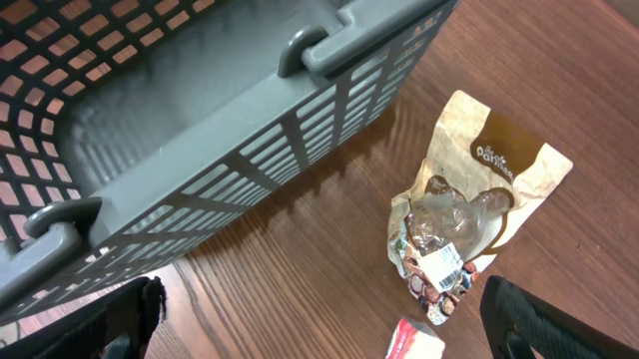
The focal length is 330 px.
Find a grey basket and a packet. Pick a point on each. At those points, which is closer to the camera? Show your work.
Grey basket: at (143, 146), depth: about 37.3 cm
Packet: at (491, 171), depth: about 33.4 cm
Comparison: 33.4 < 37.3
Closer to the camera: packet
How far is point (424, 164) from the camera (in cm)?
37.4
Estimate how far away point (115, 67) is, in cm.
37.3
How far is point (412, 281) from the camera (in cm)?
33.0
